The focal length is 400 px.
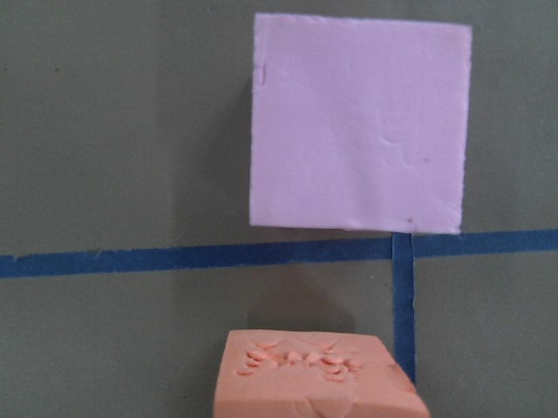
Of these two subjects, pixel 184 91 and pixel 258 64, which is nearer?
pixel 258 64

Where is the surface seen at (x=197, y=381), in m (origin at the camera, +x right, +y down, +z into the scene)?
(-0.036, 0.075, 0.178)

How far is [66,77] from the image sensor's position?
0.165 meters

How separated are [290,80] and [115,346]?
0.135 meters

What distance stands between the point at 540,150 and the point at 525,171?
0.011m

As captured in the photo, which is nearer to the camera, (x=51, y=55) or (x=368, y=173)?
(x=368, y=173)

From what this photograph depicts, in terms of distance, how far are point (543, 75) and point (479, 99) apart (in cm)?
3.0

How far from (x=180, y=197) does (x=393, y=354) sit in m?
0.117

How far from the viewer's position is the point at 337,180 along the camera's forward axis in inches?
4.54

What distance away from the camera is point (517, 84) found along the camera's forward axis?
0.573ft

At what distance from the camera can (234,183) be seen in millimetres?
172

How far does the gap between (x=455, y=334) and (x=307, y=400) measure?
0.099 m

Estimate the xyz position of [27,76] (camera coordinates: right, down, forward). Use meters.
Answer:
(-0.103, -0.055, 0.165)

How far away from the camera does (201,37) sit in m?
0.167

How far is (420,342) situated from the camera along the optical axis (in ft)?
0.593

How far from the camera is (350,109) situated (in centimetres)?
11.4

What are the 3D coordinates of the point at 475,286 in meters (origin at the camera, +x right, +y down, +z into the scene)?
(0.088, 0.034, 0.180)

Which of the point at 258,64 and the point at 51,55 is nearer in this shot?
the point at 258,64

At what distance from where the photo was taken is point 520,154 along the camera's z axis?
177 mm

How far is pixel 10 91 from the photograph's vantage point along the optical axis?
0.540 feet

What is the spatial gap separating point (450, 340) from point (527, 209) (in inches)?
2.67
